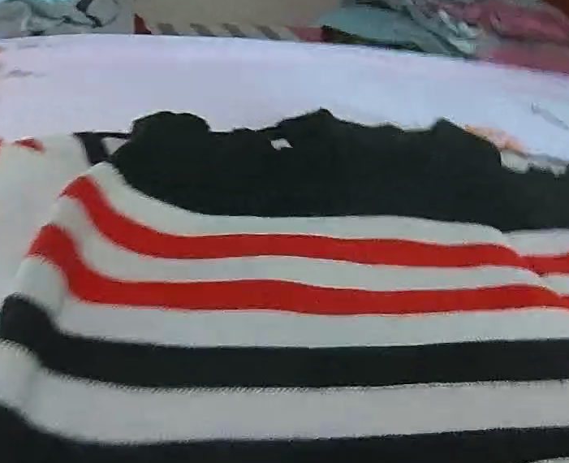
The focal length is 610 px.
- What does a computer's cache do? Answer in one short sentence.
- It stores frequently used data so it can be accessed faster.
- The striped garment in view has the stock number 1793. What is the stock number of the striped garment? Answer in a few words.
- Stock number 1793
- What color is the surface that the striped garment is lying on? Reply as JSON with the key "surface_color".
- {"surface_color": "white"}
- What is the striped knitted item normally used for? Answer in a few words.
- Wearing to keep warm
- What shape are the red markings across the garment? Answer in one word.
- Stripes
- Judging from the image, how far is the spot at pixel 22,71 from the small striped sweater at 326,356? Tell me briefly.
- roughly 0.359 metres
